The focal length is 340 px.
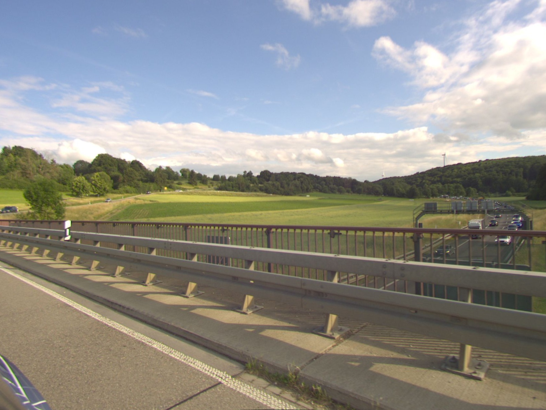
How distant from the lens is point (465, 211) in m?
46.2

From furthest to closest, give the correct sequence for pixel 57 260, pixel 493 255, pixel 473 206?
pixel 473 206
pixel 57 260
pixel 493 255

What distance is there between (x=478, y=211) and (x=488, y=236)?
48.9 meters

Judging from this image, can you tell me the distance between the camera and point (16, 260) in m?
10.6

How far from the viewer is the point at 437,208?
4934cm

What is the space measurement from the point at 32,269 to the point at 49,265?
0.37 metres

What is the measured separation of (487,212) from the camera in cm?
4453

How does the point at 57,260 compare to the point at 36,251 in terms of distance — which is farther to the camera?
the point at 36,251

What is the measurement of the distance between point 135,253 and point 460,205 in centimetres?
4908

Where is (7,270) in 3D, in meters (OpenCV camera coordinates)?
(-7.09, 1.70, 9.30)

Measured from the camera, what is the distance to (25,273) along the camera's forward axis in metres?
8.69

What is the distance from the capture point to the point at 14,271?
9.19m

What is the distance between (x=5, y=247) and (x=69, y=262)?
7.91m

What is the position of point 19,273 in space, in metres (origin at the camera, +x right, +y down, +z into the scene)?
(-6.29, 1.67, 8.65)

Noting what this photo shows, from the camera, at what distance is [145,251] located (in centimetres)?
833

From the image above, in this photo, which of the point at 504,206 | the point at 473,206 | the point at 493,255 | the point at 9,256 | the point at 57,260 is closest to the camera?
the point at 493,255

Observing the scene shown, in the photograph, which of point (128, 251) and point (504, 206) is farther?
point (504, 206)

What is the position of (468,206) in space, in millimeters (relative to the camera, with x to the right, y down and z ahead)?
(27269, 182, 46767)

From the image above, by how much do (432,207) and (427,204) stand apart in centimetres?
83

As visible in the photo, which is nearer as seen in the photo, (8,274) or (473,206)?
(8,274)

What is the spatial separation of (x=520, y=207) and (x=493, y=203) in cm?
308

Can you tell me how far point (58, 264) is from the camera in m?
9.00

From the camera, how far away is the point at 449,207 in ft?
158
